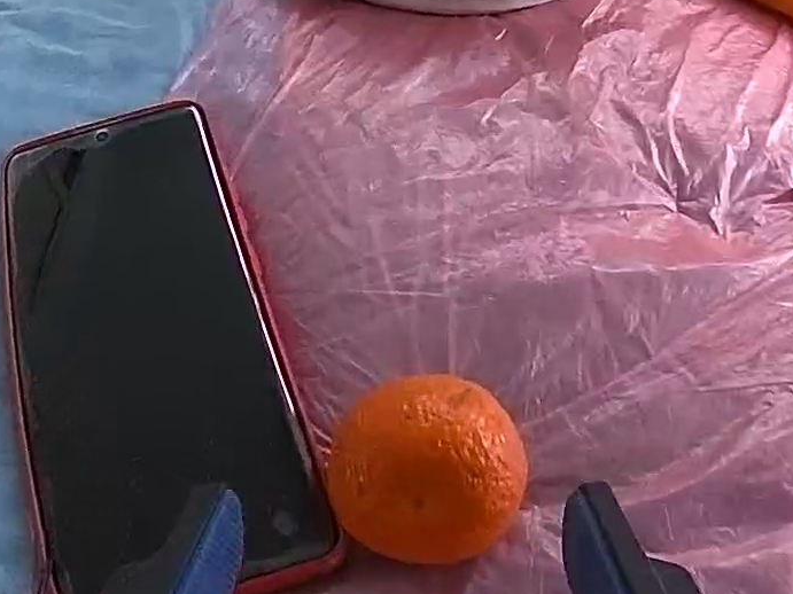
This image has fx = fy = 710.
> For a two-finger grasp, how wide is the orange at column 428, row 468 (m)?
approx. 0.046 m
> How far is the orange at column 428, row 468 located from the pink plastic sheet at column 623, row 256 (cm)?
approx. 10.0 cm
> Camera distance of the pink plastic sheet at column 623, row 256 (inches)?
approx. 8.1 in
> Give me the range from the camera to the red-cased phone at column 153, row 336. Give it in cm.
approx. 18.3 cm
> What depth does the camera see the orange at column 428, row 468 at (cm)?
approx. 14.6 cm
